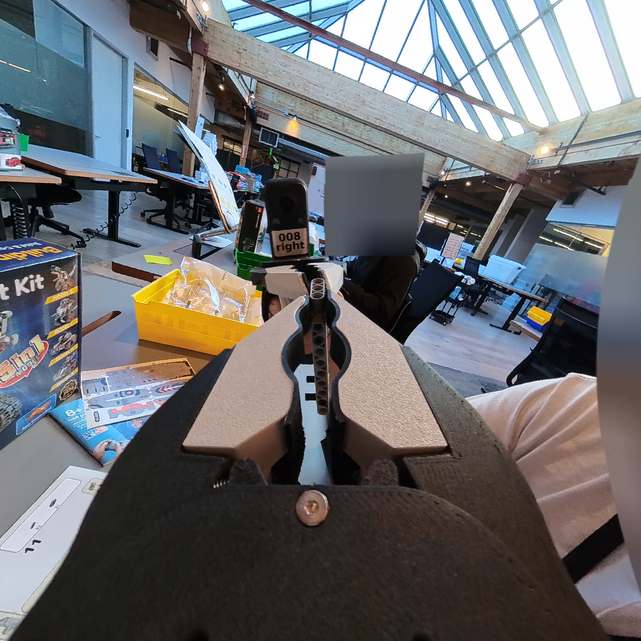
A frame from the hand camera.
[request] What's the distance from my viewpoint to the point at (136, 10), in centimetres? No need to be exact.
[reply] 480 centimetres.
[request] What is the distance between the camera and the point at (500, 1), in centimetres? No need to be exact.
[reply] 415 centimetres.
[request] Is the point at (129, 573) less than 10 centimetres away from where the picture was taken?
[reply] Yes.
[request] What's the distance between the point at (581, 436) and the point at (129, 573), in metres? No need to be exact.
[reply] 0.41 metres.
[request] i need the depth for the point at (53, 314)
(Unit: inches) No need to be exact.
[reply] 13 inches.
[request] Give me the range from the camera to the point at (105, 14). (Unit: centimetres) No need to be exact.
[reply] 442 centimetres.
